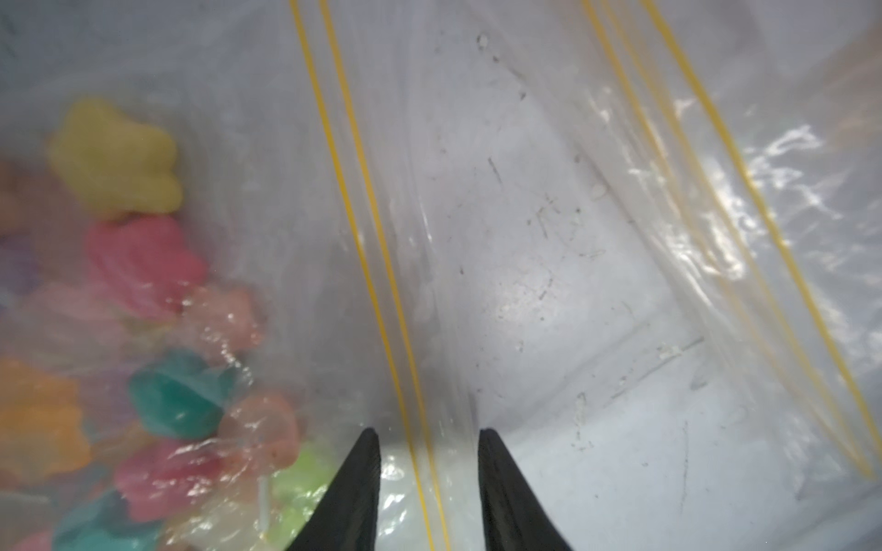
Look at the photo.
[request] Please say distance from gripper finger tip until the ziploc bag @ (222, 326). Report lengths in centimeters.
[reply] about 6.9 cm
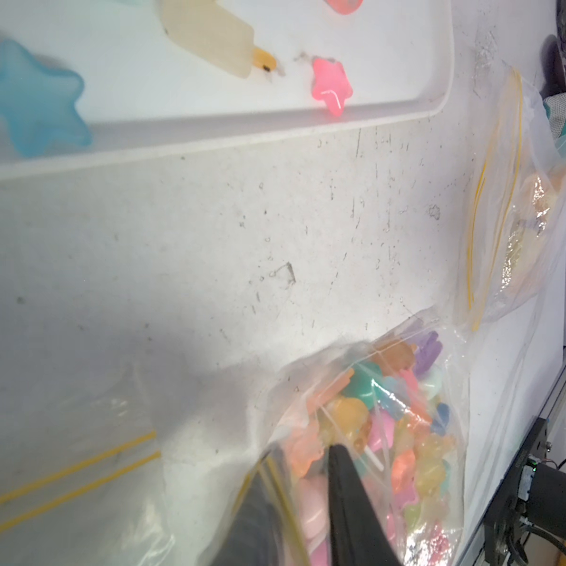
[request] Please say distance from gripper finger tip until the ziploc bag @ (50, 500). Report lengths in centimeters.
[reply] about 6.8 cm
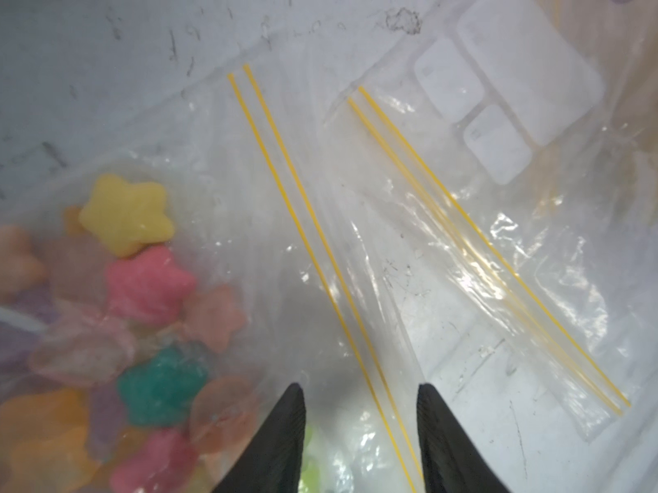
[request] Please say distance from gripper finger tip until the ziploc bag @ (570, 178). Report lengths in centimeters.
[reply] about 12.9 cm
